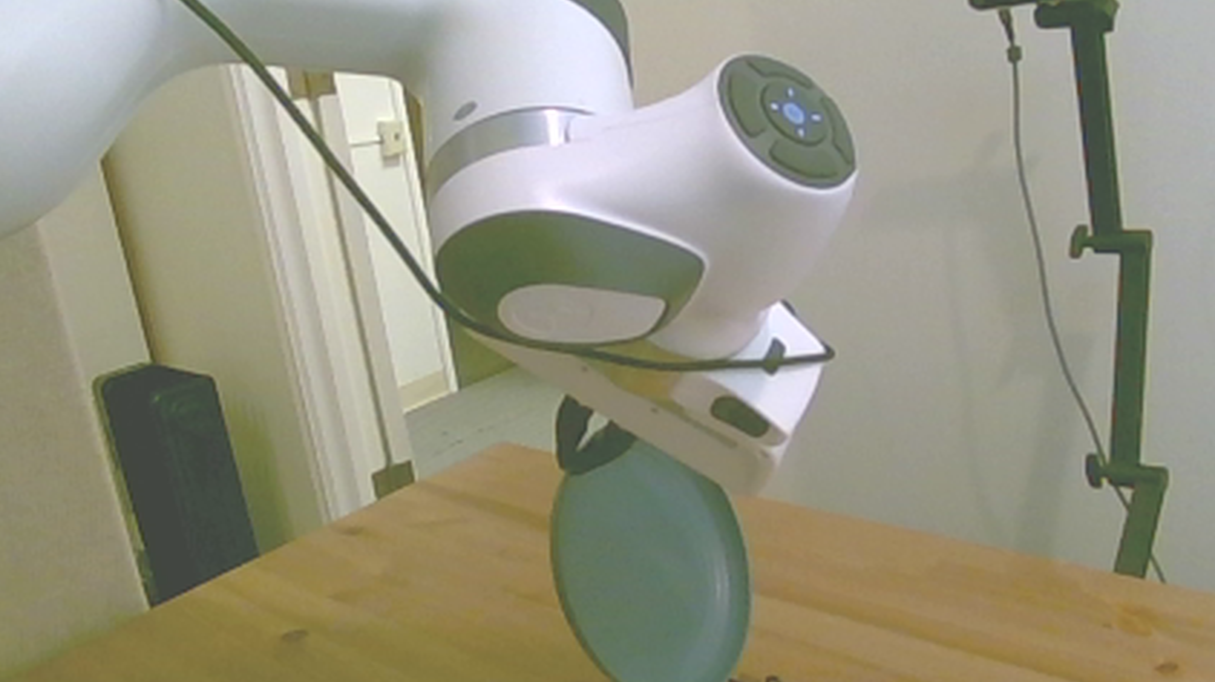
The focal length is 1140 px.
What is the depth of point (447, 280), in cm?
46.5
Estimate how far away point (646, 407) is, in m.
0.629
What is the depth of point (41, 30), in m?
0.367
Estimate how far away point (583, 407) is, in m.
0.669
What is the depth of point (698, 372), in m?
0.555
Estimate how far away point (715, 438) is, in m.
0.623
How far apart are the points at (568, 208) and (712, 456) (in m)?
0.236
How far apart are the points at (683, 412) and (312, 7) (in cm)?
28.4
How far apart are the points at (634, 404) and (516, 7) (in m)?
0.236
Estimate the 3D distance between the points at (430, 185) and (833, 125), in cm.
17.1
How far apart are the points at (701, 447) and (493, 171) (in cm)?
24.4
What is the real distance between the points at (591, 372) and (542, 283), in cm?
18.5
